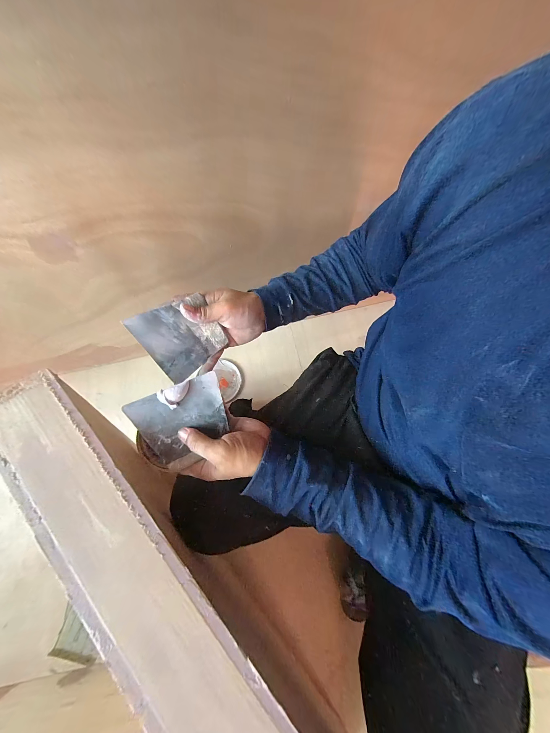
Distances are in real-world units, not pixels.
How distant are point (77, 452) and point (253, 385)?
0.64 metres

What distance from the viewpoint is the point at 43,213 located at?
368 mm

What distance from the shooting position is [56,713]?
0.51 m

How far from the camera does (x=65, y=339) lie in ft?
2.07

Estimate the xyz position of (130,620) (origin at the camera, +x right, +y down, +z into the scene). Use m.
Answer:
(-0.124, 0.219, 0.208)

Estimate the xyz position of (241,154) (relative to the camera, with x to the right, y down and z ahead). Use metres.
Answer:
(-0.052, -0.331, 0.377)

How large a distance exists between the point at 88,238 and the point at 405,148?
57.7cm

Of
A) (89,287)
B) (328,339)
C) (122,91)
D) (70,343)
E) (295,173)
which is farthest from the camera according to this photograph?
(328,339)

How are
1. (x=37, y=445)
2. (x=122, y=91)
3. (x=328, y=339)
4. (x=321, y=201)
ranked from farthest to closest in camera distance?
(x=328, y=339)
(x=321, y=201)
(x=122, y=91)
(x=37, y=445)

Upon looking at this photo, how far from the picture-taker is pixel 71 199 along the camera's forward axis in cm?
36.4

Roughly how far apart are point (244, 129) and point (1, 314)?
606mm

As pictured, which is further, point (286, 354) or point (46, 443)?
point (286, 354)

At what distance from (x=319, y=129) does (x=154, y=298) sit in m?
0.47

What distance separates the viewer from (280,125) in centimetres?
36.3

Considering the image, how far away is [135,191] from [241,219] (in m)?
0.18

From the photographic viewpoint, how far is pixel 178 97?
0.30m

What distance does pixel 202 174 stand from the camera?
38.2 cm

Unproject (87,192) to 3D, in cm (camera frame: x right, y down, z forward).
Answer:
(-28.2, -26.2, 36.2)

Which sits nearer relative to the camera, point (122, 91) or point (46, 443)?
point (46, 443)

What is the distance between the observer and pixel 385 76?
0.35 m

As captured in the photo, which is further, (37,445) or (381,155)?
(381,155)

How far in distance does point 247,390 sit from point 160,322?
57.5cm

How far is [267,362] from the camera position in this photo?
35.04 inches
